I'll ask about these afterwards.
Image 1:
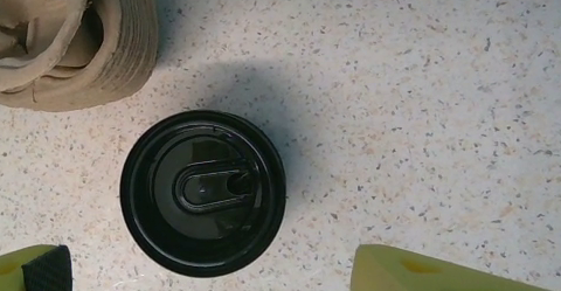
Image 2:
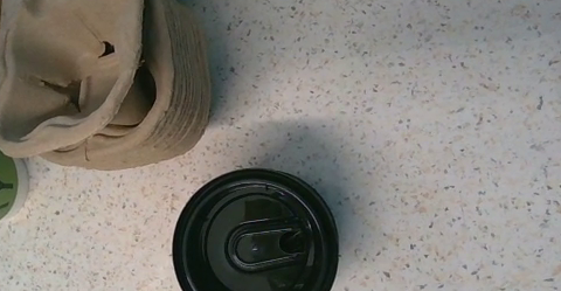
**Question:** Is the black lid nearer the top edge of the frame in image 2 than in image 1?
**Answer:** no

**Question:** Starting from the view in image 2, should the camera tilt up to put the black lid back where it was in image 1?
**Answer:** no

